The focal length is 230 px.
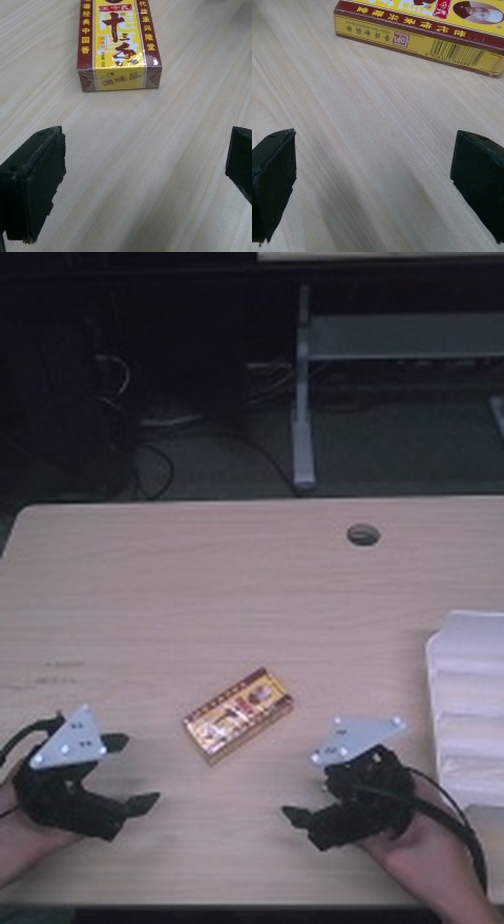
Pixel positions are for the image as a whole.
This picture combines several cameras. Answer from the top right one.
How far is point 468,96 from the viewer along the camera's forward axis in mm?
157

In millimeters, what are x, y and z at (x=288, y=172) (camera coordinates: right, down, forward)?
(-33, 17, 81)

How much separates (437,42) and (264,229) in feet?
0.473

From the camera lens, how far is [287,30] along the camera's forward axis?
0.174 metres

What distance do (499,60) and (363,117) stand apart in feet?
0.305

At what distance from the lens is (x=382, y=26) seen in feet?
0.510

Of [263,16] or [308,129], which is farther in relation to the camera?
[263,16]

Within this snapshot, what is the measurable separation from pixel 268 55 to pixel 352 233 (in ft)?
0.448

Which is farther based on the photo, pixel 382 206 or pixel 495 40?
pixel 495 40

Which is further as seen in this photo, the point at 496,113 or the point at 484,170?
the point at 496,113

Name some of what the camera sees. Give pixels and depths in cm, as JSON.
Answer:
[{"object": "box", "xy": [428, 32], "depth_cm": 15.0}]

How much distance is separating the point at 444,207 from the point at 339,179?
0.189 ft

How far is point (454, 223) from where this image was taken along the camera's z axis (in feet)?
0.396

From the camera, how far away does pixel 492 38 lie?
15.1 centimetres

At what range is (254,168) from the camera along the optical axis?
60mm

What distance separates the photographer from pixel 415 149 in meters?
0.137

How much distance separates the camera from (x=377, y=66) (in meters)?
0.163

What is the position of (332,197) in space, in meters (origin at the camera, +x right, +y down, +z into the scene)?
(-0.025, 0.039, 0.121)
